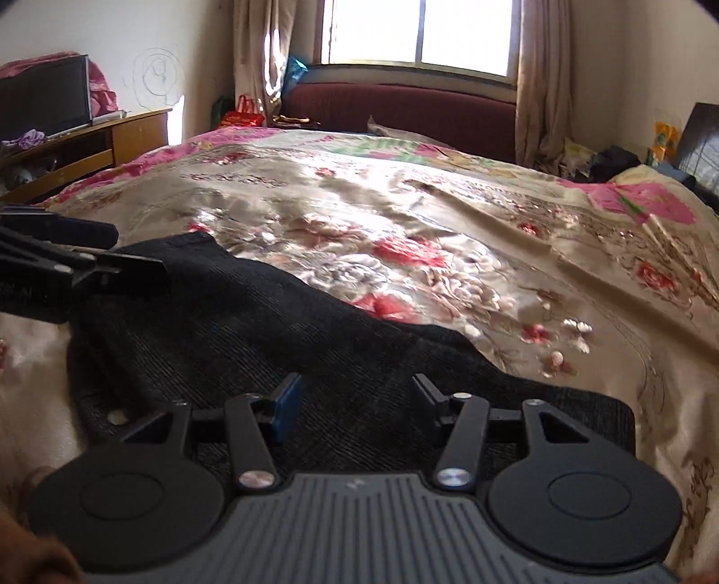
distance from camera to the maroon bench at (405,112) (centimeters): 185.8
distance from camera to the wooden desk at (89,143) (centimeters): 97.2
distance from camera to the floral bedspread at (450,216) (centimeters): 50.5
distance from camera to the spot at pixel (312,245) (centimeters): 39.4
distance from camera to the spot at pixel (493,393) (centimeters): 17.3
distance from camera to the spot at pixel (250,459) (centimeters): 6.2
